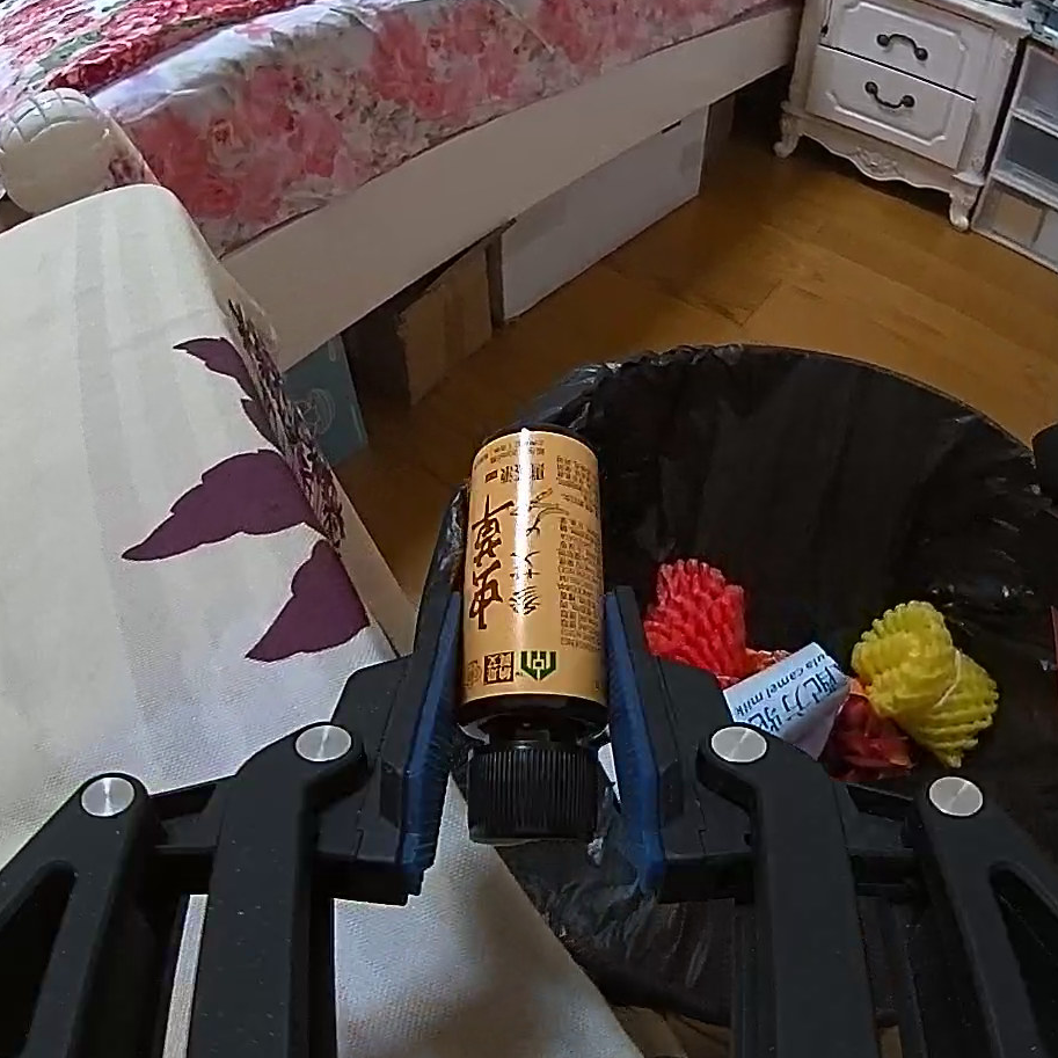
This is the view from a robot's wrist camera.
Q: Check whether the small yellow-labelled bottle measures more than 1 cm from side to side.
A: Yes.
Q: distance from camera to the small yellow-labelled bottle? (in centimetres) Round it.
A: About 10 cm.
